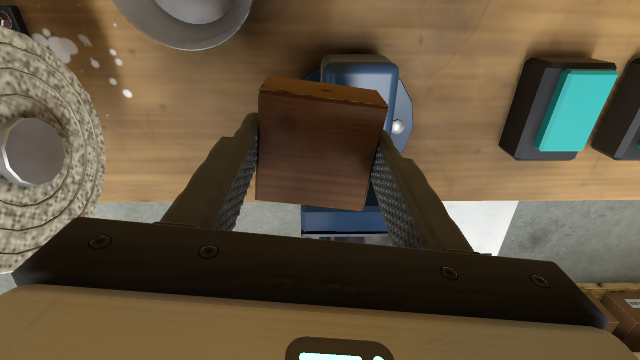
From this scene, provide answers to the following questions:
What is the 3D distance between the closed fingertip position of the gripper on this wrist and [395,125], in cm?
17.6

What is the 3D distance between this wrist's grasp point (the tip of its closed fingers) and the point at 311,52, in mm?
171

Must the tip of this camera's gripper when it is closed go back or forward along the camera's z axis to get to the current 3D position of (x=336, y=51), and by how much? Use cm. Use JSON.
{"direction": "forward", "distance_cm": 13.0}

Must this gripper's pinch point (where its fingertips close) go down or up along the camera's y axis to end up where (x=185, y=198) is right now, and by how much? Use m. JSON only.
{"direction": "down", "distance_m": 0.035}

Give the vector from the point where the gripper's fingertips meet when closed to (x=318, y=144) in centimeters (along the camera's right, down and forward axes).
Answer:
(0.2, 0.8, -3.1)

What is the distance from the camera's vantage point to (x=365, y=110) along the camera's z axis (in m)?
0.17

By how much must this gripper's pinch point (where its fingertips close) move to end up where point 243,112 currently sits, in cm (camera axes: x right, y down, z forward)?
(-8.9, -5.3, 16.2)

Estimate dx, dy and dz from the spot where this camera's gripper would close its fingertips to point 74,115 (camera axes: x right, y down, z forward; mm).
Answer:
(-184, -20, 26)

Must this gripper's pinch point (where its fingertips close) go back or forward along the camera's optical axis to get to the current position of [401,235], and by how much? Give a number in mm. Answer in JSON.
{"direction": "back", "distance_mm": 79}

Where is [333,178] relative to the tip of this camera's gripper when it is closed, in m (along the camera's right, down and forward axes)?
(0.011, 0.028, -0.020)

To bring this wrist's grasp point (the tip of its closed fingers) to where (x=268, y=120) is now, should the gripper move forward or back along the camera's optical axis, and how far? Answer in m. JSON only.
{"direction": "back", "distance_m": 0.038}

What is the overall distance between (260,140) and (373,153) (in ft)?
0.21

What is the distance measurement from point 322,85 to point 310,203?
7.4 cm

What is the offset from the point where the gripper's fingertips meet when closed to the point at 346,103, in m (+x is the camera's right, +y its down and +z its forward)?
(0.017, -0.013, -0.042)

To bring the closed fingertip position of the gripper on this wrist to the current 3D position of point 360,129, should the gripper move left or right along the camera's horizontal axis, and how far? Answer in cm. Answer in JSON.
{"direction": "right", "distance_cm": 2.5}

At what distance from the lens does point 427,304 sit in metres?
0.07

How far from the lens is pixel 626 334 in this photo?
1593 millimetres

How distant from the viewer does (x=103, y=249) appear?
6.8cm

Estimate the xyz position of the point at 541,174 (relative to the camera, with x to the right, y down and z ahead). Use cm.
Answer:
(30.3, -0.8, 41.9)

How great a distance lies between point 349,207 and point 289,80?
0.09 metres
